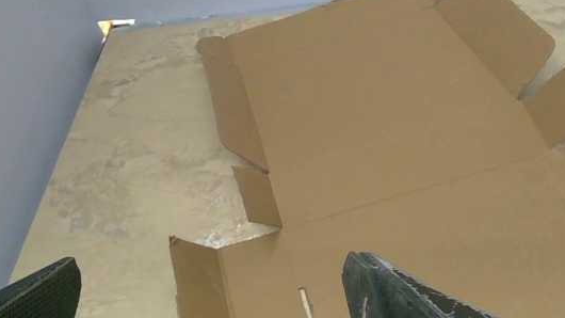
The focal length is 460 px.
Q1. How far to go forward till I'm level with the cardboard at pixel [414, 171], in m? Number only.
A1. 0.218

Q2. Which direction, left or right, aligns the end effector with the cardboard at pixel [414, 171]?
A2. right

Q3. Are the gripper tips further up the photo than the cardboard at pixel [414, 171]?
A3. no

